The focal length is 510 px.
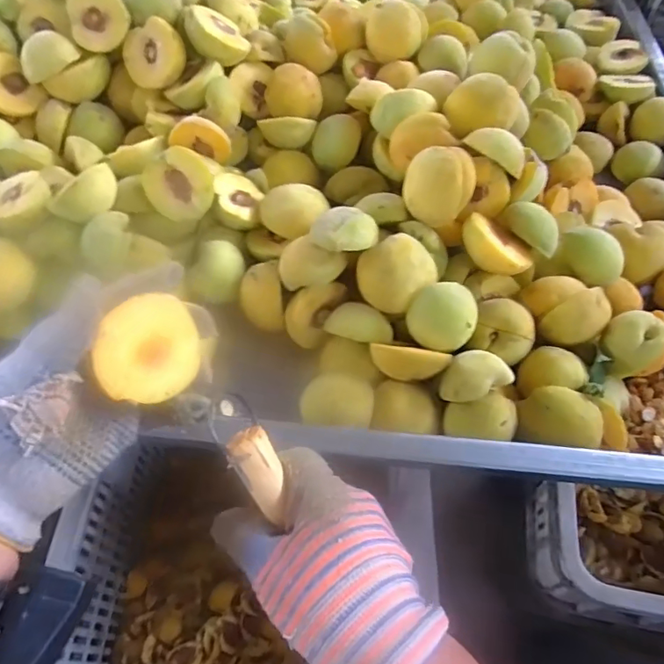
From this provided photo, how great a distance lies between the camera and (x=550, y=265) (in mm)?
480

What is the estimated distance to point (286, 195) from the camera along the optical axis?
1.508 ft

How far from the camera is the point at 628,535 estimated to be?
59.8 cm

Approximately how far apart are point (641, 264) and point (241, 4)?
1.625 feet

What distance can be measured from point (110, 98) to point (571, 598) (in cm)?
72.0

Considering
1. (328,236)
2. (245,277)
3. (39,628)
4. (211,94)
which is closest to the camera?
(39,628)

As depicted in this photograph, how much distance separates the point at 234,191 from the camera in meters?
0.48

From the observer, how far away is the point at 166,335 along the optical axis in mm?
313

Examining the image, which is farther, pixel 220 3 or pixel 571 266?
pixel 220 3

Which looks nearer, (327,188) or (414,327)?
(414,327)

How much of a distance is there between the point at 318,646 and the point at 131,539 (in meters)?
0.49

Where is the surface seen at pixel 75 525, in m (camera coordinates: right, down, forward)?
(-0.240, 0.181, 0.480)

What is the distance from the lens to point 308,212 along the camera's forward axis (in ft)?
1.50

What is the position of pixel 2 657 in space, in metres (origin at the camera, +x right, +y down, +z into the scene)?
(-0.153, 0.151, 0.238)

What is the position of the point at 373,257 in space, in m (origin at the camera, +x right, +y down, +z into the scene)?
(0.033, -0.060, 0.413)

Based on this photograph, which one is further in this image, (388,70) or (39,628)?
(388,70)

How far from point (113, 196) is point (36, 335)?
23.5 cm

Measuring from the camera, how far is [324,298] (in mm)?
442

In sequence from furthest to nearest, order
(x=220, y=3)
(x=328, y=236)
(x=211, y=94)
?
1. (x=220, y=3)
2. (x=211, y=94)
3. (x=328, y=236)

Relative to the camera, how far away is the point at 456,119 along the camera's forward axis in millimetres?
477

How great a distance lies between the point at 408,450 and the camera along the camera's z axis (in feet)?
1.24

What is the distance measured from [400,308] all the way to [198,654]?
427 mm

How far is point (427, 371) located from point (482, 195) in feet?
0.56
